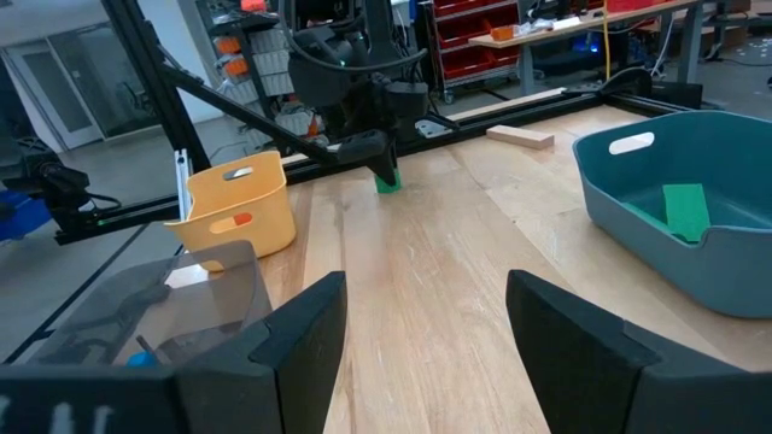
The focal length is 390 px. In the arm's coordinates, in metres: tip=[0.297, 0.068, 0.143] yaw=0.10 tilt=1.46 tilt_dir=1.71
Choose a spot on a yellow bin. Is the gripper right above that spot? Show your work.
Yellow bin: pixel (239, 216)
Where the gripper would land: below the picture
Gap right in the picture ~ -0.209 m
Gap up in the picture ~ 0.303 m
Picture right, in the arm's axes = (cos(yaw), sin(yaw)) = (cos(0.10), sin(0.10)) = (0.995, 0.100)
Picture up, in the arm's axes = (-sin(yaw), cos(yaw)) = (-0.100, 0.995)
Move = gap right * picture right + gap up * picture up = -0.209 * (0.995, 0.100) + 0.303 * (-0.100, 0.995) = (-0.238, 0.281) m
Target = tip + move = (0.297, 0.068) + (-0.238, 0.281) = (0.059, 0.349) m
Length of the move = sqrt((-0.238)**2 + 0.281**2) = 0.368 m
Lined up (within 0.02 m)? 0.368 >= 0.02, so no
